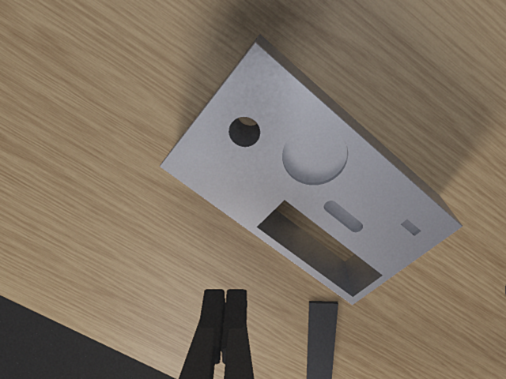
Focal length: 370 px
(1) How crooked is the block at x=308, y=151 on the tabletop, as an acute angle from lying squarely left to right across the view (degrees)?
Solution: Approx. 39°.
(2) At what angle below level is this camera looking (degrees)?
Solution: Approx. 61°.
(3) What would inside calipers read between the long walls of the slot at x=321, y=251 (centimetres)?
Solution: Approx. 3 centimetres.
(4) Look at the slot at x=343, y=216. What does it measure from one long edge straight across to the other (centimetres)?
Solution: Approx. 1 centimetre.
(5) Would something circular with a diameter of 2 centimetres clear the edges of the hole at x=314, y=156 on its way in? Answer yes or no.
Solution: Yes.
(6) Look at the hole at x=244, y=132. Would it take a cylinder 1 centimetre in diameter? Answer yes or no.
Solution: Yes.
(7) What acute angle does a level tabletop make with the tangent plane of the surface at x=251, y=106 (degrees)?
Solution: Approx. 0°.
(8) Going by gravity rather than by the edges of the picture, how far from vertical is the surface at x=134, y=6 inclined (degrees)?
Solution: Approx. 90°.
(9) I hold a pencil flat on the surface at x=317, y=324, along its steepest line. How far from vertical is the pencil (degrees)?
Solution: Approx. 90°.
